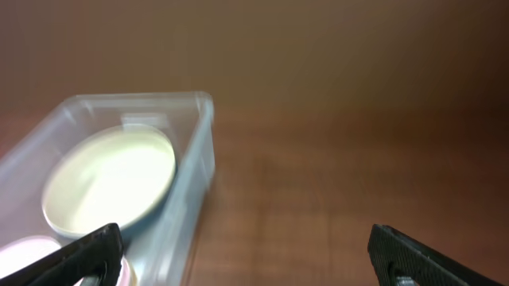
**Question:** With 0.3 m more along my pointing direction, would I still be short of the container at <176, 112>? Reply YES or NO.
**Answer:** YES.

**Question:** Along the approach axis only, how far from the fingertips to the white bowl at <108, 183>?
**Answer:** Something like 300 mm.

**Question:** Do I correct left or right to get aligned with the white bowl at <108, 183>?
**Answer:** I'd say left.

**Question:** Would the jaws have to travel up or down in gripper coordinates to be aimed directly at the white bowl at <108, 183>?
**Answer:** It's down.

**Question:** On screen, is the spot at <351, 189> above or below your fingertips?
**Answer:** In the picture, the spot at <351, 189> is above the fingertips.

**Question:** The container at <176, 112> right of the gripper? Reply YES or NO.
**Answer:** NO.

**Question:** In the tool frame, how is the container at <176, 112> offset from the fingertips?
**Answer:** Go 137 mm left, 70 mm down and 364 mm forward.

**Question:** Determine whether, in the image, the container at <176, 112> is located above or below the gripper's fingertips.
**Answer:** The container at <176, 112> appears above the gripper's fingertips in the image.

